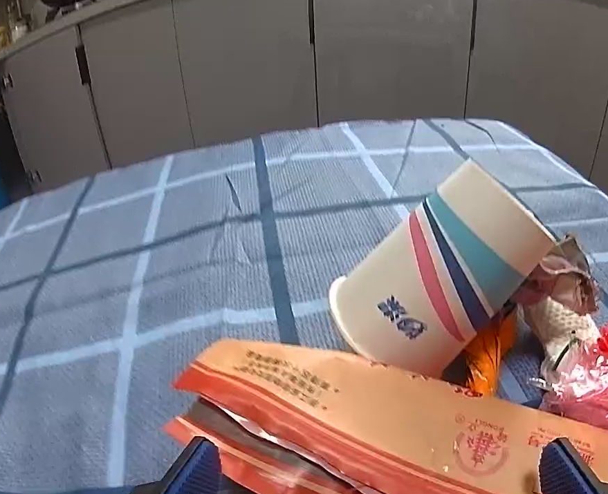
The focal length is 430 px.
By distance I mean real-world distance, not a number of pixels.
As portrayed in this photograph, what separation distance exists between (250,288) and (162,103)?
4.051 feet

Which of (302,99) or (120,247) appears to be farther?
(302,99)

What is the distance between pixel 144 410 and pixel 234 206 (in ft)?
0.638

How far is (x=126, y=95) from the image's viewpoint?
4.285 feet

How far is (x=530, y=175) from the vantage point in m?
0.374

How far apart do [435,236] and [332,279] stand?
123 millimetres

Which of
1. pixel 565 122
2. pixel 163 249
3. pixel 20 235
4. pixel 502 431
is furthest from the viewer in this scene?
pixel 565 122

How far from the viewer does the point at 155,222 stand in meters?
0.362

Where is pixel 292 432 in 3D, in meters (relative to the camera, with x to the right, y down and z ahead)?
(-0.005, 0.060, 0.129)

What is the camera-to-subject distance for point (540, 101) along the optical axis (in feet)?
3.386

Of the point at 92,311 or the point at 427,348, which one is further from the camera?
the point at 92,311

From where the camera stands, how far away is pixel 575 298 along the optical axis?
0.575 feet

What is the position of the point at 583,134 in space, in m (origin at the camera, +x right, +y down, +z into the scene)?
(0.794, -0.375, 1.039)

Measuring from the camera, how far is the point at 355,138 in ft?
1.517

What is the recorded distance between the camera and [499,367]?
0.199m

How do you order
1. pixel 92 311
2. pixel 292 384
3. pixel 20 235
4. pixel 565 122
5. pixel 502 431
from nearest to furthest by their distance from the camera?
pixel 502 431 → pixel 292 384 → pixel 92 311 → pixel 20 235 → pixel 565 122

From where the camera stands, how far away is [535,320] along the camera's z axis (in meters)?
0.194

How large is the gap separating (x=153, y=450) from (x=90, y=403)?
0.058 metres

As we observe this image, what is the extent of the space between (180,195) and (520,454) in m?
0.358

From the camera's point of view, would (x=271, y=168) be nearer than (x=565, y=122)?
Yes

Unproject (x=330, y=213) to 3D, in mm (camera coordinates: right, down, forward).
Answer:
(20, -26, 336)

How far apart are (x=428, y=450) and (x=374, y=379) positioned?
3.3 cm

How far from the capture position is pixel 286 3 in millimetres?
1051
